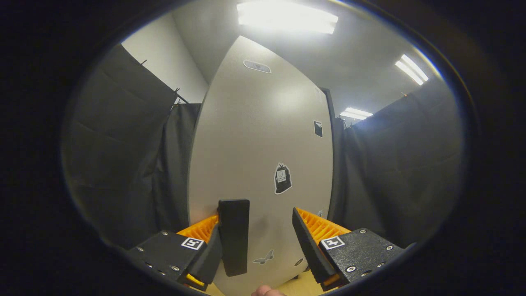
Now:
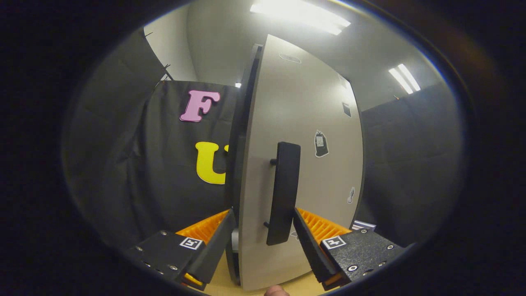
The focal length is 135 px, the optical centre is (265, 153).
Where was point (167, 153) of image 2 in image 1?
[186, 171]
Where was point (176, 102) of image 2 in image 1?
[190, 123]
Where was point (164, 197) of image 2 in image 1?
[184, 211]
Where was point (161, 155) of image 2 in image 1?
[180, 173]
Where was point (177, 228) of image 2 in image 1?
hidden
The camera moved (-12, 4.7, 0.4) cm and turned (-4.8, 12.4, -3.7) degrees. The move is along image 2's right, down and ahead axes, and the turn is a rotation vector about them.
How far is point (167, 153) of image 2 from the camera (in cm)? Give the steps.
Match in image 1: (186, 171)
Lens distortion: too large to triangulate
Estimated depth ~ 75.8 cm
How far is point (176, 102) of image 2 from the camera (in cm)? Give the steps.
Match in image 1: (190, 123)
Lens distortion: too large to triangulate
Estimated depth ~ 81.6 cm
